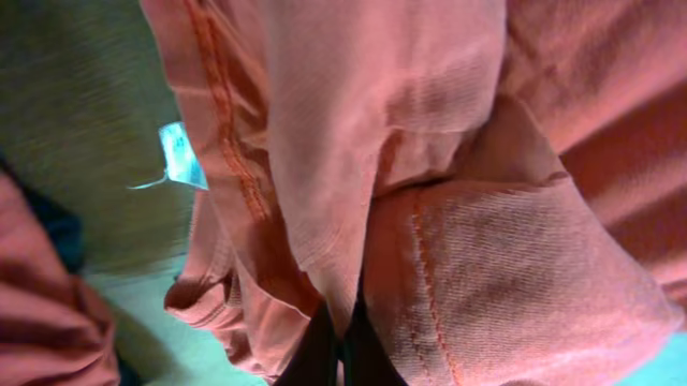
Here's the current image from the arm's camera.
The separation between the fingertips and the fabric at (388,176) measures 4.2 cm.
